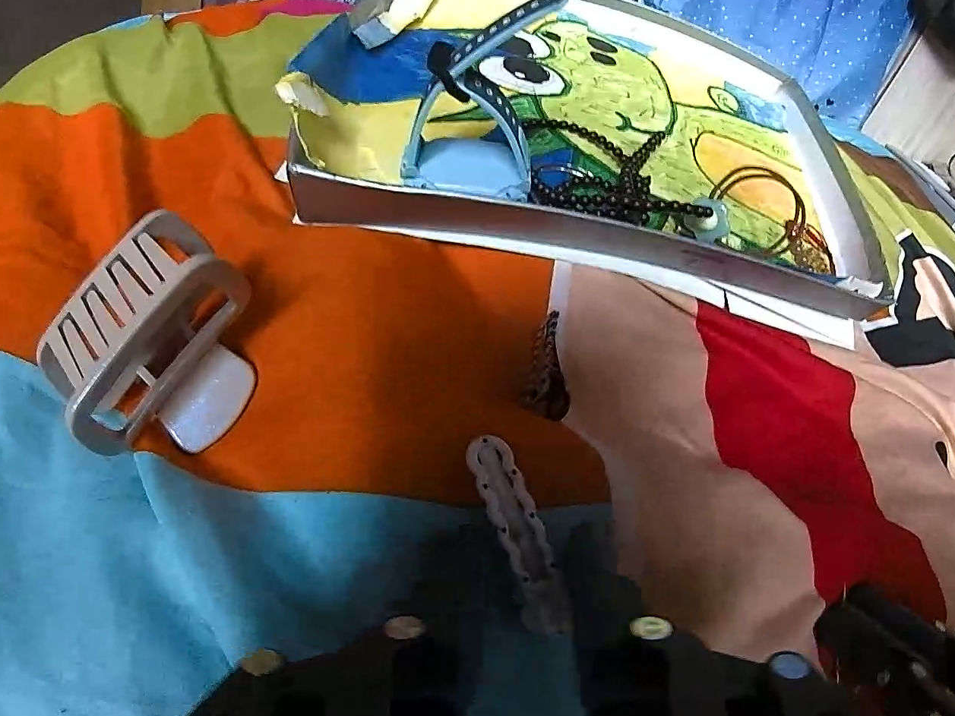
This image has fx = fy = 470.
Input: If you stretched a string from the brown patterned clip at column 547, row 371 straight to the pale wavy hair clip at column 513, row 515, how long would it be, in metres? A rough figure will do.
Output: 0.06 m or so.
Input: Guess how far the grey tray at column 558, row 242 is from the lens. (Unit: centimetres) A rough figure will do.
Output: That's 20 cm.
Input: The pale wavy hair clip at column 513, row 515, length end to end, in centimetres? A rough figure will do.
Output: About 6 cm.
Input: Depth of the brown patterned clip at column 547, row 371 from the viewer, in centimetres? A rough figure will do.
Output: The camera is 17 cm from the brown patterned clip at column 547, row 371.
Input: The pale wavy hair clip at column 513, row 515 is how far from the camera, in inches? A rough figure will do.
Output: Somewhere near 5 in.
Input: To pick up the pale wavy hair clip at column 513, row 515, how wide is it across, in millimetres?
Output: Maybe 12 mm.
